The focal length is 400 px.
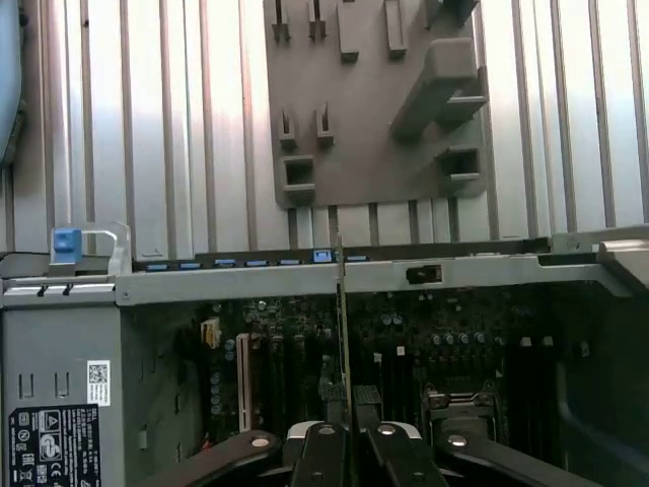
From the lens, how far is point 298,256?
380 mm

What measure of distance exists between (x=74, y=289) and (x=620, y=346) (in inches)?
14.58

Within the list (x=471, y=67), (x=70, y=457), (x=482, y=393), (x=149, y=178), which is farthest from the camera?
(x=149, y=178)

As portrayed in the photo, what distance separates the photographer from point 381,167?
393 millimetres

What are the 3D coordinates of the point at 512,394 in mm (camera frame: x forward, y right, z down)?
(372, 177, 135)

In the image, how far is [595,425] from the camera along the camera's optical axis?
0.327 meters

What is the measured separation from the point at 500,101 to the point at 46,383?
44.1cm

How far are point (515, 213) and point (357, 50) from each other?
0.223 metres

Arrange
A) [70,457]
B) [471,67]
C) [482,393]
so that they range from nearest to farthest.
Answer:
1. [70,457]
2. [471,67]
3. [482,393]

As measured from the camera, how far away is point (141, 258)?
0.390 meters

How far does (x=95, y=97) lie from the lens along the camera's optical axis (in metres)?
0.397

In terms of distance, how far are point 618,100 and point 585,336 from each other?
248 mm

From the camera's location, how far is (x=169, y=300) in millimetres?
223

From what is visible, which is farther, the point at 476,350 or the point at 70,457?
the point at 476,350

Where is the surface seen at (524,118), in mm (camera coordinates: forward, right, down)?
(402, 204, -132)

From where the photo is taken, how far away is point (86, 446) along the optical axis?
0.735 feet

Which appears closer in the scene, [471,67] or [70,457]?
[70,457]

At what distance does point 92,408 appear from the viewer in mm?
225

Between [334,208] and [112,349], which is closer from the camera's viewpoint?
[112,349]

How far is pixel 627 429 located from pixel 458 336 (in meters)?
0.137

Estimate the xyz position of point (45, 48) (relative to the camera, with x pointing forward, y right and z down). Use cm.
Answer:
(39.9, -27.9, -20.2)

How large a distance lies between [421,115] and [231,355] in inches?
10.53

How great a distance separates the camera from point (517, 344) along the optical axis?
37.3 centimetres
